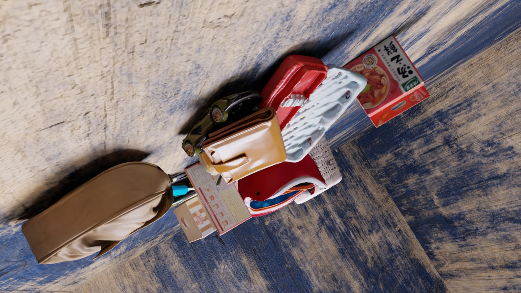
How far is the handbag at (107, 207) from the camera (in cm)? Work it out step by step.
Edges: (35, 256), (166, 173)
Real size ≈ 22.1 cm
Size in pixels = sqrt((166 - 35)^2 + (256 - 173)^2) = 155 px
Focal length ≈ 370 px
Depth = focal length * real size / size in pixels = 370 * 22.1 / 155 = 52.8 cm
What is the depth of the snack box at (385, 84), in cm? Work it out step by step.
Edges: (367, 50), (405, 110)
Real size ≈ 13.0 cm
Size in pixels = sqrt((405 - 367)^2 + (110 - 50)^2) = 71 px
Depth = focal length * real size / size in pixels = 370 * 13.0 / 71 = 67.7 cm
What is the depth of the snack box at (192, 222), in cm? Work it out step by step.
Edges: (185, 201), (204, 237)
Real size ≈ 9.9 cm
Size in pixels = sqrt((204 - 185)^2 + (237 - 201)^2) = 41 px
Depth = focal length * real size / size in pixels = 370 * 9.9 / 41 = 89.3 cm
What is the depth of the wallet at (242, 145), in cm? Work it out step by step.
Edges: (200, 162), (280, 130)
Real size ≈ 12.4 cm
Size in pixels = sqrt((280 - 200)^2 + (162 - 130)^2) = 86 px
Depth = focal length * real size / size in pixels = 370 * 12.4 / 86 = 53.3 cm
